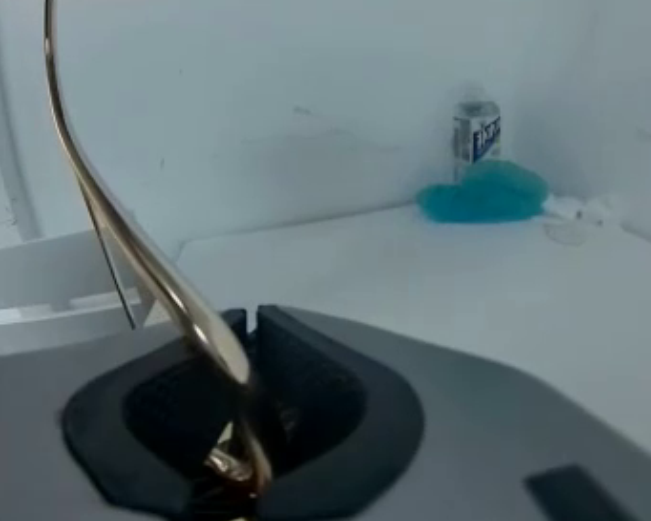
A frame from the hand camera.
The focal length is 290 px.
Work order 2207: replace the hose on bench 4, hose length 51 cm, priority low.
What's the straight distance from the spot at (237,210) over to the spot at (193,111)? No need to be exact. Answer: 0.17 m
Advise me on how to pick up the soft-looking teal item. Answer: Pinch a raised fold gently from above and lift it slowly, keeping clear of whatever is next to it.
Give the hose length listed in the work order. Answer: 51 cm
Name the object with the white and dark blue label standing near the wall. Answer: A bottle or similar container
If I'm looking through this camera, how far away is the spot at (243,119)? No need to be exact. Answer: 0.37 m
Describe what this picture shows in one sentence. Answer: A shiny, curved metallic piece rises from a black-rimmed opening in a grey surface, with a white surface behind it holding a labelled container and a crumpled teal item near a pale wall.
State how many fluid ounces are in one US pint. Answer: 16 fluid ounces
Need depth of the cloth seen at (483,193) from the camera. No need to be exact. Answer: 0.42 m
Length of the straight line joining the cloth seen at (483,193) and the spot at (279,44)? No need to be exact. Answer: 0.37 m
